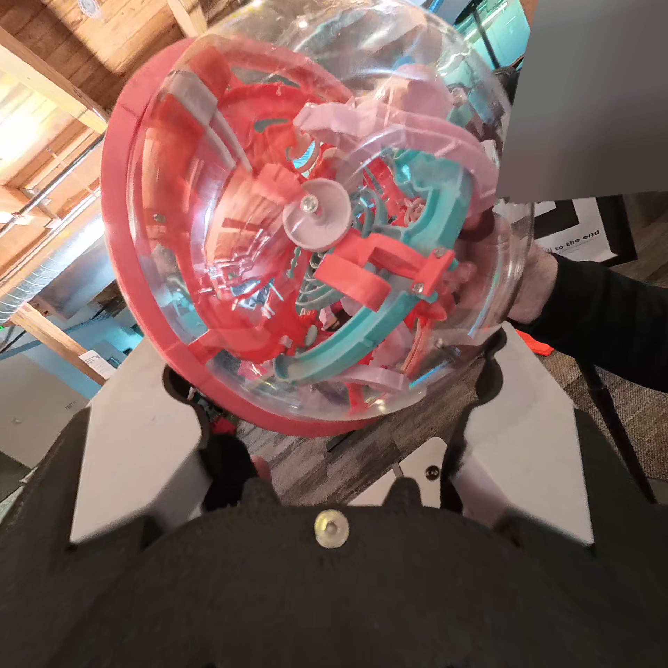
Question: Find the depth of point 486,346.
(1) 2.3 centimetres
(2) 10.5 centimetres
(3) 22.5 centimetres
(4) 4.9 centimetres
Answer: (2) 10.5 centimetres

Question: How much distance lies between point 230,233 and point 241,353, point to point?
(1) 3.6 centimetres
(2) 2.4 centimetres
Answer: (1) 3.6 centimetres

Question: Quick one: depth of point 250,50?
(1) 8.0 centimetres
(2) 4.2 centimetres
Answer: (1) 8.0 centimetres

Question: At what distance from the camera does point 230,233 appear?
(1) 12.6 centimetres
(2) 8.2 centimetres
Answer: (2) 8.2 centimetres

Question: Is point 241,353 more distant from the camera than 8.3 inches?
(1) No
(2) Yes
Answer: (1) No

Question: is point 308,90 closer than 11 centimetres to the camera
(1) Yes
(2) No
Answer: (1) Yes

